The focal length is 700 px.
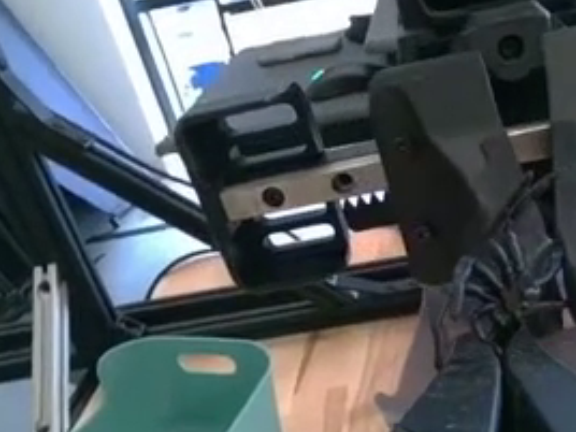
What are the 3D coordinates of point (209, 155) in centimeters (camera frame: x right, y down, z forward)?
(-2.0, -1.6, 19.9)

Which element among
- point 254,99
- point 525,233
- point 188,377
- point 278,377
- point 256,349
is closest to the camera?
point 525,233

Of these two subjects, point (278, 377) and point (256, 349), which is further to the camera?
point (278, 377)

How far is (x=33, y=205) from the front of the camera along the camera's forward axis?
2.002ft

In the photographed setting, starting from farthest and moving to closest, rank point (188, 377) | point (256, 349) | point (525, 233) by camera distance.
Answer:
1. point (188, 377)
2. point (256, 349)
3. point (525, 233)

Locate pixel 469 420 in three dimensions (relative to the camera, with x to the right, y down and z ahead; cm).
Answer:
(1.9, 2.2, 7.2)

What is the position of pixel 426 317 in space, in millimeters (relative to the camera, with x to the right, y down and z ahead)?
(101, 73, 498)

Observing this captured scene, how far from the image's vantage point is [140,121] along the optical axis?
11.999 feet

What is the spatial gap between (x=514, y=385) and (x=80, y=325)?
0.609 metres

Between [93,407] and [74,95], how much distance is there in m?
3.274

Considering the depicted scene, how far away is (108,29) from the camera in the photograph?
3.491 m

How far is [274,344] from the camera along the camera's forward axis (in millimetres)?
621

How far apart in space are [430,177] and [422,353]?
1.075 ft

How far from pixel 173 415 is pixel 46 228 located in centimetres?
19.2

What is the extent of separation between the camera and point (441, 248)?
0.567 ft

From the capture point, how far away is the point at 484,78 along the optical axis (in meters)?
0.157

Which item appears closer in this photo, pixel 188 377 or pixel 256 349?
pixel 256 349

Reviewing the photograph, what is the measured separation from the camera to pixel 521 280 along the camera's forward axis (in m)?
0.113

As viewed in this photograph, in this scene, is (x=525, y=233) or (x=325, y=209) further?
(x=325, y=209)

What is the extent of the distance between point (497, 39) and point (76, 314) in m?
0.546

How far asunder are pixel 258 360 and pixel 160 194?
17.9 cm

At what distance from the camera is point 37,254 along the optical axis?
62.9 centimetres

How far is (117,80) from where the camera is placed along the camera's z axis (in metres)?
3.592
